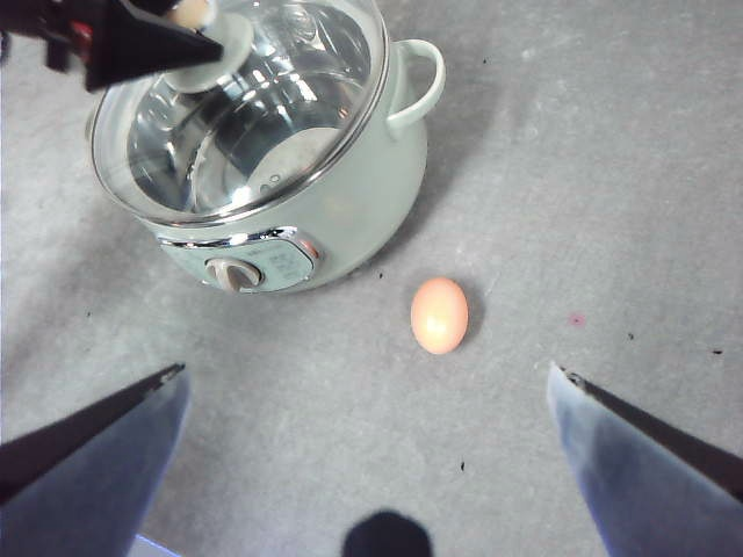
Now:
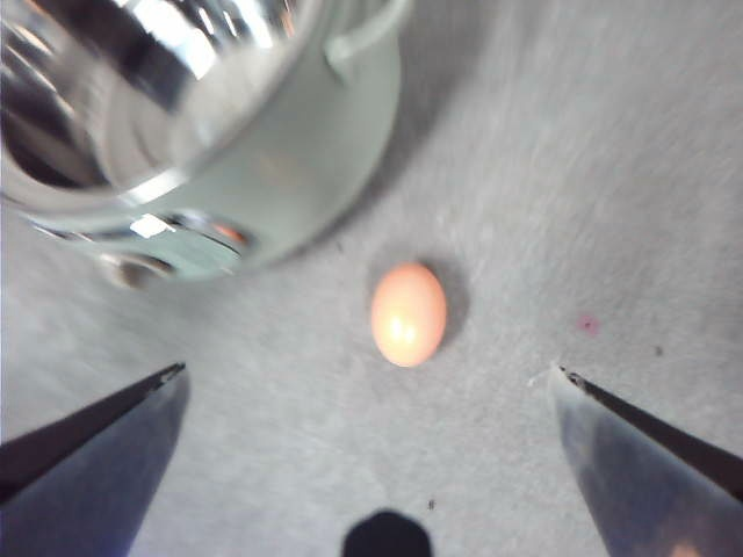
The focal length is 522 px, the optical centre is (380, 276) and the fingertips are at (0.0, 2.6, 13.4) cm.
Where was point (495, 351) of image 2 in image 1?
[506, 343]
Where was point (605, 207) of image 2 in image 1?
[583, 236]
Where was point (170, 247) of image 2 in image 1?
[263, 255]
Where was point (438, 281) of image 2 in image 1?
[461, 290]
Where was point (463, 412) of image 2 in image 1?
[484, 392]
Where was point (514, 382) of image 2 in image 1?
[523, 366]
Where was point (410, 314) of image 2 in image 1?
[441, 313]
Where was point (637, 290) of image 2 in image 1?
[611, 293]
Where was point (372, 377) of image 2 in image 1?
[410, 371]
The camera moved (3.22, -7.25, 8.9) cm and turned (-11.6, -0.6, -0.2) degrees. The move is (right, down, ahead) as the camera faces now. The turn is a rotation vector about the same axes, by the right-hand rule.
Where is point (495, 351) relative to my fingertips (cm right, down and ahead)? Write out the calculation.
In image 1: (506, 343)
Lens distortion: small
Without the rotation = (506, 343) rotated by (11.6, 0.6, 0.2) degrees = (511, 237)
Shift in y = 237 - 351 = -114 px
Pixels from centre = 237 - 276 = -39 px
Depth = (focal length * move down - pixels from centre * move ahead) / shift = (522 * (-7.25) - (-39) * 8.9) / (-114) = (-3784.5 - (-347.1)) / (-114) = -3437.4 / (-114) = 30.2 cm
Right of the camera = (x - centre x) * depth / focal length = (495 - 380) * 30.2 / 522 = 6.7 cm
Down from the camera = (y - centre y) * depth / focal length = (351 - 276) * 30.2 / 522 = 4.3 cm
From the fingertips = (right, down, depth) - fingertips = (6.7, 4.3, 30.2) - (0.0, 2.6, 13.4) = (6.7, 1.7, 16.8) cm
Between the fingers? no
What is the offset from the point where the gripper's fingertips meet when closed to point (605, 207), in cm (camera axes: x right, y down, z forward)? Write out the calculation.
In image 1: (583, 236)
Lens distortion: small
Without the rotation = (583, 236) rotated by (11.6, 0.6, 0.2) degrees = (597, 127)
Shift in y = 127 - 207 = -80 px
Pixels from centre = 127 - 276 = -149 px
Depth = (focal length * move down - pixels from centre * move ahead) / shift = (522 * (-7.25) - (-149) * 8.9) / (-80) = (-3784.5 - (-1326.1)) / (-80) = -2458.4 / (-80) = 30.7 cm
Right of the camera = (x - centre x) * depth / focal length = (605 - 380) * 30.7 / 522 = 13.2 cm
Down from the camera = (y - centre y) * depth / focal length = (207 - 276) * 30.7 / 522 = -4.1 cm
From the fingertips = (right, down, depth) - fingertips = (13.2, -4.1, 30.7) - (0.0, 2.6, 13.4) = (13.2, -6.7, 17.3) cm
Between the fingers? no
